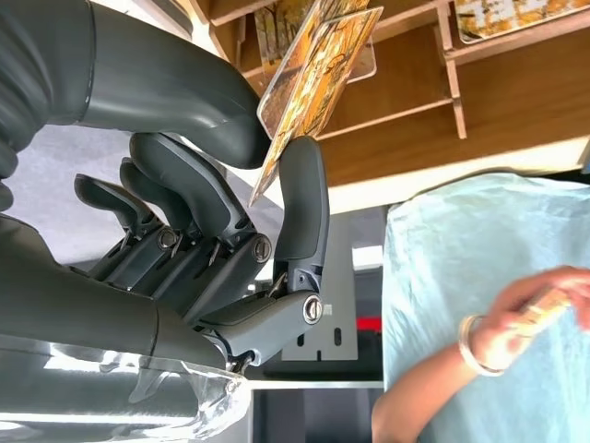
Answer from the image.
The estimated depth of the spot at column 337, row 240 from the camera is 120 cm.
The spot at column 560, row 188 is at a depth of 53 cm.
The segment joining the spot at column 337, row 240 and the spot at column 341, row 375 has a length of 39 cm.
